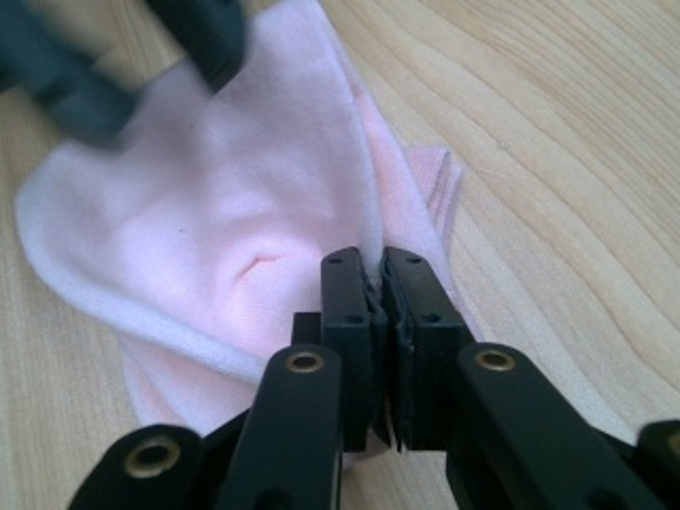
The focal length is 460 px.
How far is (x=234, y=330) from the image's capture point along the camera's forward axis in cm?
9.9

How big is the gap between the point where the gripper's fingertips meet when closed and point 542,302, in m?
0.049

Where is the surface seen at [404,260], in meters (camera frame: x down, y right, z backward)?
(0.001, 0.012, -0.087)

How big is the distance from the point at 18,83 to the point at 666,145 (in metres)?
0.175

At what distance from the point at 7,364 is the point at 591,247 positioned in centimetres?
15.7

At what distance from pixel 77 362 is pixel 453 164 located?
0.387ft

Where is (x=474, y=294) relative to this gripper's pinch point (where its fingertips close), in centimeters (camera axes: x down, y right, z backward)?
(0.4, 2.9, -1.2)

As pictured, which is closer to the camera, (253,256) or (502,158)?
(253,256)

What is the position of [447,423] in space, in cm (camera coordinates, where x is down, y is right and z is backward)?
(2.4, 1.6, -6.7)

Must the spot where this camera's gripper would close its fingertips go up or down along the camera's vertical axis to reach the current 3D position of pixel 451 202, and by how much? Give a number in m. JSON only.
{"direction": "up", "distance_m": 0.022}

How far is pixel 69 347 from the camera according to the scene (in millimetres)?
114

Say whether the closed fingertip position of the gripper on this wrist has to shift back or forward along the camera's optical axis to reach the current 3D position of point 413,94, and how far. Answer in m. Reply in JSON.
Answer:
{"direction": "forward", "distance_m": 0.045}

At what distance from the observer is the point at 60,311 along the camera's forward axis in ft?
0.387

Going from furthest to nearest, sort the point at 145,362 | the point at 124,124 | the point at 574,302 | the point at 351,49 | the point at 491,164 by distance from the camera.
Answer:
the point at 351,49 > the point at 491,164 > the point at 574,302 > the point at 145,362 > the point at 124,124

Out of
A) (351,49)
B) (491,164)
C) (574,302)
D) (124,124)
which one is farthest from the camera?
(351,49)

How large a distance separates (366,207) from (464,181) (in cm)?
5.2

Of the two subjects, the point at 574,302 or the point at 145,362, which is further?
the point at 574,302

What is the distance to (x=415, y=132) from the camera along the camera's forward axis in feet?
0.491

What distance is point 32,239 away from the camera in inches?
4.12

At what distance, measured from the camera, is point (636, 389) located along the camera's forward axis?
0.114 meters

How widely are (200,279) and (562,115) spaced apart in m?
0.129

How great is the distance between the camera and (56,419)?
0.347 ft

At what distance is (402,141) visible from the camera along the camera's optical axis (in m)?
0.148

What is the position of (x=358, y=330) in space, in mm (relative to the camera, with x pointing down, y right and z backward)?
(11, 3, -66)

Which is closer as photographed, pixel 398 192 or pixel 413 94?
pixel 398 192

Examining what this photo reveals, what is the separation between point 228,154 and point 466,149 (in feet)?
0.257

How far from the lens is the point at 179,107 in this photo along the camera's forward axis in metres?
0.102
